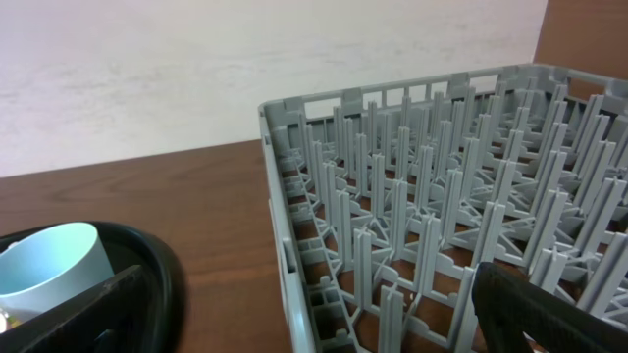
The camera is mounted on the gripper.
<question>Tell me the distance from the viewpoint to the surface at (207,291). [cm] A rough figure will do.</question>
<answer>31</answer>
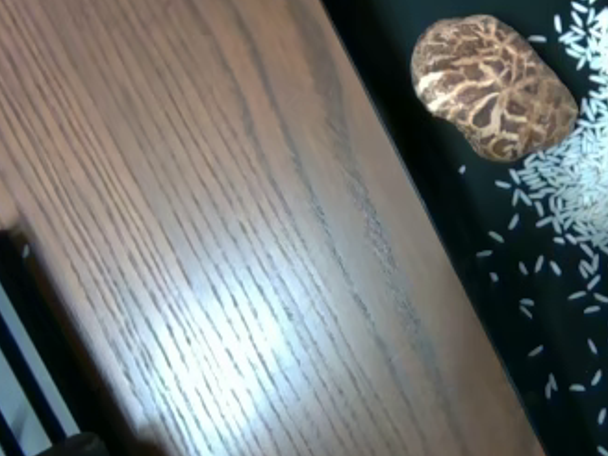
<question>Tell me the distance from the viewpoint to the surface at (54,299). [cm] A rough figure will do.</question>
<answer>28</answer>
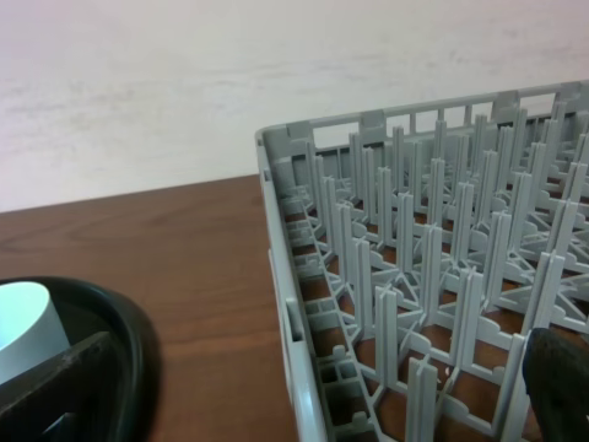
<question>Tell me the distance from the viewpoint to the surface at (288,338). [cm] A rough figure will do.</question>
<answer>19</answer>
